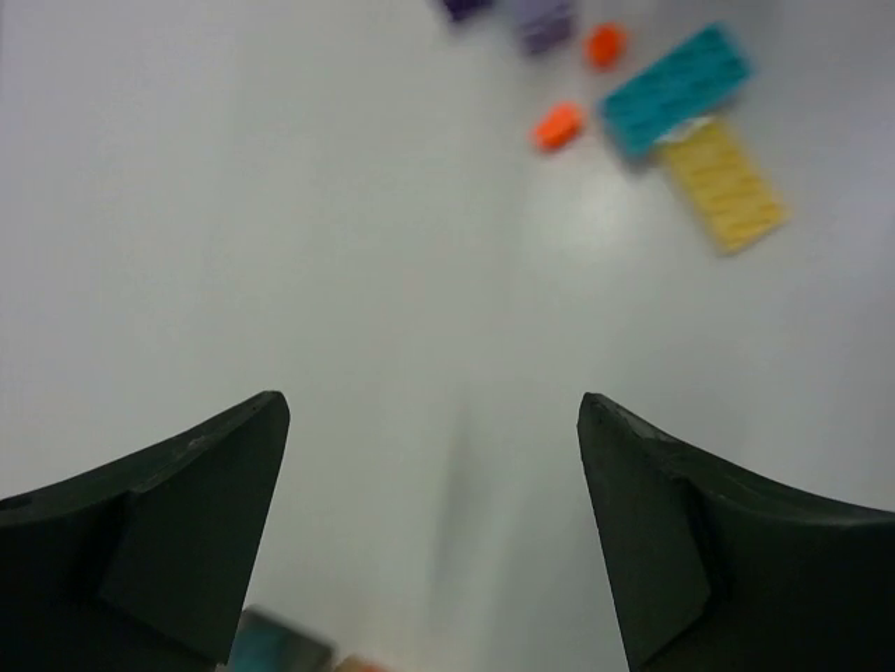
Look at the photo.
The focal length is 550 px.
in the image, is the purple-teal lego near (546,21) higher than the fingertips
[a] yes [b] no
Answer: a
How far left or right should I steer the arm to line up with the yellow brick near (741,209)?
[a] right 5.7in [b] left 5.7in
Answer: a
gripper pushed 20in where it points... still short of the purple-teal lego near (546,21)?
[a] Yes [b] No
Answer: b
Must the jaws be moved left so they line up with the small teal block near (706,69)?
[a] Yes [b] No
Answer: b
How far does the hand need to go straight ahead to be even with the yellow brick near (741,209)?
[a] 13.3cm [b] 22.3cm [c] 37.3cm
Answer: a
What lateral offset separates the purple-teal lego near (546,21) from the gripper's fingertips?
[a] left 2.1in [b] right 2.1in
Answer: b
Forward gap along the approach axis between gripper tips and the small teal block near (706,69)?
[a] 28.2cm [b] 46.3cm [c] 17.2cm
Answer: c
